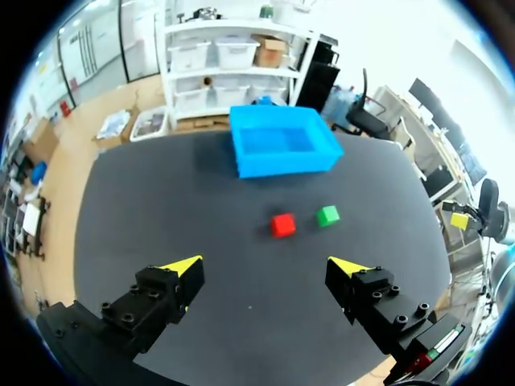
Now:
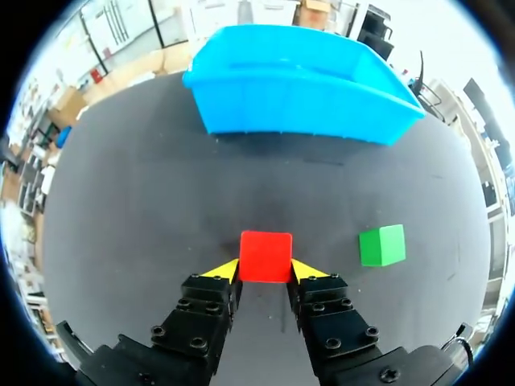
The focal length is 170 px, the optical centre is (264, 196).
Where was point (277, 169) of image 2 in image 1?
[276, 192]
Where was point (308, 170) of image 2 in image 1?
[288, 191]
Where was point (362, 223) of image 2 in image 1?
[316, 209]
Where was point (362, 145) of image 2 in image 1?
[311, 175]
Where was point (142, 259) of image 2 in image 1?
[221, 244]
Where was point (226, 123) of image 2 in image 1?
[250, 174]
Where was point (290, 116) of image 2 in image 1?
[278, 168]
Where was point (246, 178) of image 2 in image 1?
[264, 198]
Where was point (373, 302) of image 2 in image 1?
[333, 244]
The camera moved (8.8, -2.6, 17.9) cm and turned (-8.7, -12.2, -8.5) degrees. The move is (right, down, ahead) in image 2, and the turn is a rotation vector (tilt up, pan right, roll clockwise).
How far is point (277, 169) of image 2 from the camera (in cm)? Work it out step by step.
In image 1: (276, 192)
Lens distortion: small
With the camera's turn undone = (276, 192) rotated by (8.7, 12.2, 8.5) degrees = (316, 170)
Disparity in x = 316 - 277 = 39 px
Pixels from centre = 316 - 264 = 52 px
Depth = (focal length · move right - pixels from centre · move ahead) / disparity = (170 · 8.8 - 52 · 17.9) / 39 = (1496 - 930.8) / 39 = 565.2 / 39 = 14.5 cm
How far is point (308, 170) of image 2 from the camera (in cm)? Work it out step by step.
In image 1: (288, 191)
Lens distortion: small
With the camera's turn undone = (288, 191) rotated by (8.7, 12.2, 8.5) degrees = (330, 171)
Disparity in x = 330 - 308 = 22 px
Pixels from centre = 330 - 264 = 66 px
Depth = (focal length · move right - pixels from centre · move ahead) / disparity = (170 · 8.8 - 66 · 17.9) / 22 = (1496 - 1181.4) / 22 = 314.6 / 22 = 14.3 cm
